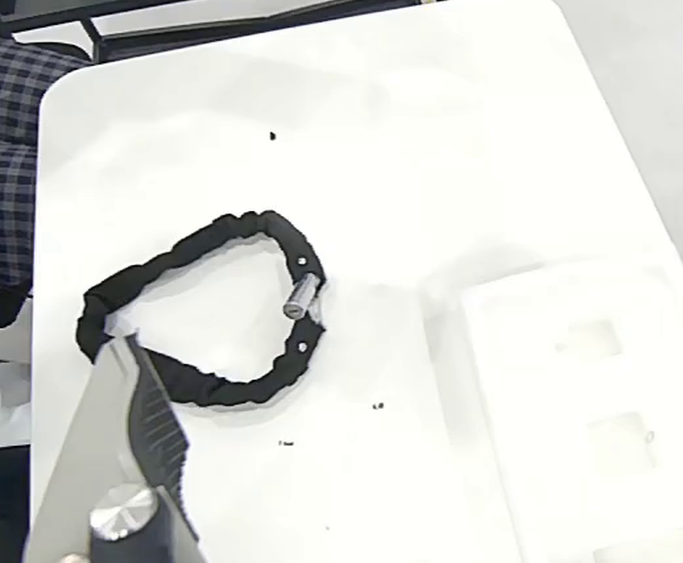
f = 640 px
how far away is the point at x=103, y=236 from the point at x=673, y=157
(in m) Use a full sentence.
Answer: The 3D distance between the point at x=673, y=157 and the point at x=103, y=236 comes to 1.21 m.
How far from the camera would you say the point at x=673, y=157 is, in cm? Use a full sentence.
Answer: From the viewpoint of this photo, the point at x=673, y=157 is 134 cm away.
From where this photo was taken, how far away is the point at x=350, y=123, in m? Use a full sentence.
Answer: In camera coordinates, the point at x=350, y=123 has a depth of 0.69 m.
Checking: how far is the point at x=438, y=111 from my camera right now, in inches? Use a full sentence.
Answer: From the lens, the point at x=438, y=111 is about 27 in away.
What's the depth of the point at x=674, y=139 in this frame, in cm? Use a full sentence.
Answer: Looking through the camera, the point at x=674, y=139 is about 136 cm away.
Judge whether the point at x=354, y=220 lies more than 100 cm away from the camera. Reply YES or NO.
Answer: NO.
